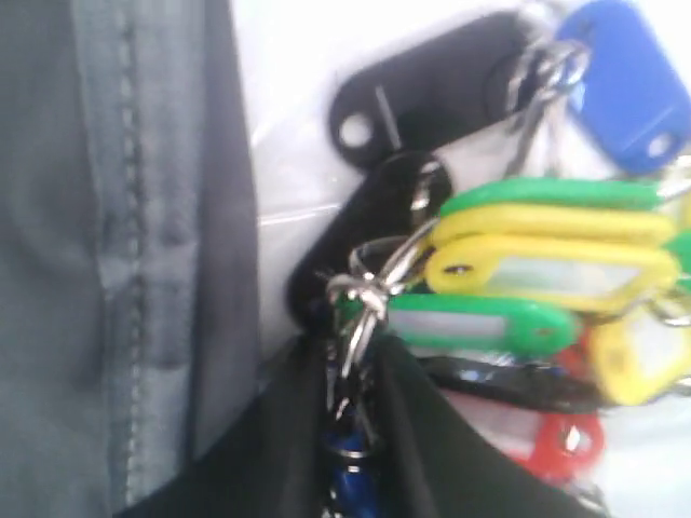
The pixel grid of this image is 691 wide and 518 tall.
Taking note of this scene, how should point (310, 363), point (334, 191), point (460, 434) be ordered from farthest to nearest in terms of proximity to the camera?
point (334, 191) > point (310, 363) > point (460, 434)

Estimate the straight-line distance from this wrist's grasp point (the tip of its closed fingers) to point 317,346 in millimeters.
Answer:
18

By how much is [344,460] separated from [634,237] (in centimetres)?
6.9

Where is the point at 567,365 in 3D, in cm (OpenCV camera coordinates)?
(4.7, 2.7, 11.3)

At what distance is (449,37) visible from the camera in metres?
0.117

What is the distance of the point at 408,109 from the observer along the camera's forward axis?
11.9cm

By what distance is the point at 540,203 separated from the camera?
4.15 inches

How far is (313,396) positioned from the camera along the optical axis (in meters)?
0.090

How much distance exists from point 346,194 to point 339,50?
32mm

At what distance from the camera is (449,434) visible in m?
0.077

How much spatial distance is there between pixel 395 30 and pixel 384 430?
0.270 ft

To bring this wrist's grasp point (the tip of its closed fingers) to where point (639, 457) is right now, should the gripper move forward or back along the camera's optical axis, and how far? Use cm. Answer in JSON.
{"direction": "forward", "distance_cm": 2.5}

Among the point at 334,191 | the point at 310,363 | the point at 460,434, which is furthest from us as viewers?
the point at 334,191

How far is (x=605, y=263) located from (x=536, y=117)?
0.124 ft

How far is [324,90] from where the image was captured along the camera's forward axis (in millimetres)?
119

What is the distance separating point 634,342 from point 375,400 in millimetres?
54

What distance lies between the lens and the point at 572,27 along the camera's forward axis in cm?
11.7

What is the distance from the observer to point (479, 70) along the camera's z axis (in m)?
0.119

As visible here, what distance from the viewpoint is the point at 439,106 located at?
120mm

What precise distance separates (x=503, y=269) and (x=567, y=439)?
43 mm

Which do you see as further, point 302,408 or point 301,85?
point 301,85

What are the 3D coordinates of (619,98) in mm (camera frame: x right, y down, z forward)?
(61, -31, 119)

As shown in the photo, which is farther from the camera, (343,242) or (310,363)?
(343,242)

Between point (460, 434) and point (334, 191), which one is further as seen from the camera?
point (334, 191)

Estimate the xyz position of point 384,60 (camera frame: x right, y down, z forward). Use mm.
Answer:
(9, -39, 118)

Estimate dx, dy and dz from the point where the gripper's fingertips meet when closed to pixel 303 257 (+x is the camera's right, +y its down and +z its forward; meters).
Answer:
(-0.011, -0.029, 0.005)
